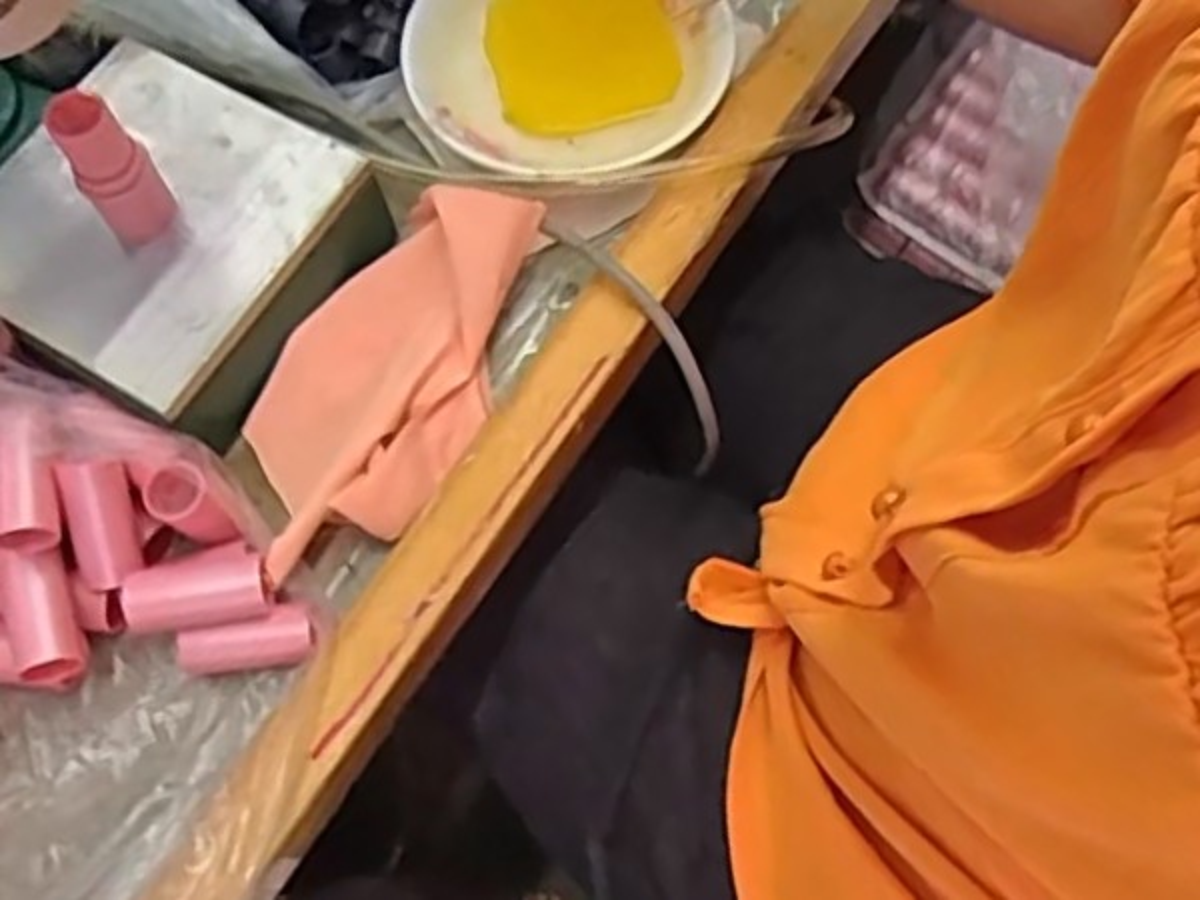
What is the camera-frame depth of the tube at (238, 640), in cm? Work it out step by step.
Edges: (176, 648), (315, 630)
Real span across the view ≈ 4.8 cm
Span in pixels = √((315 − 176)² + (648 − 630)²) = 140 px
Focal length ≈ 1180 px
Depth = focal length × real span / span in pixels = 1180 × 4.8 / 140 = 40.5 cm
